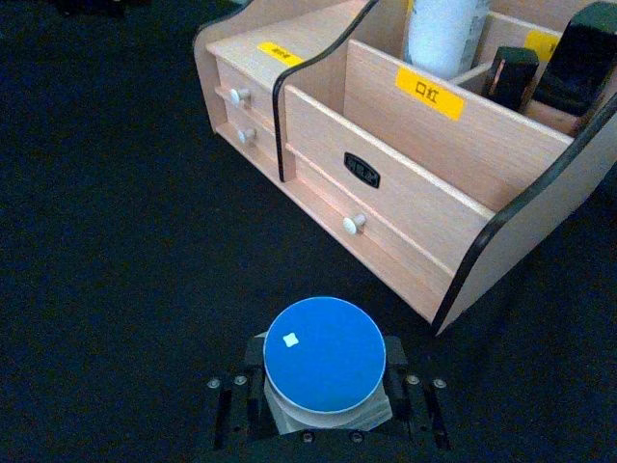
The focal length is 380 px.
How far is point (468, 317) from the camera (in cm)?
23.6
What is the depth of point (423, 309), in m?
0.24
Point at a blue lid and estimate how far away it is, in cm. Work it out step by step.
Pixel: (324, 347)
Endpoints: (264, 354), (385, 354)
Size in the image = 385 - 264 = 121 px
Real size ~ 4.6 cm
Distance = focal length * real size / size in the image = 380 * 4.6 / 121 = 14.4 cm
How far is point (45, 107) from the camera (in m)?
0.41
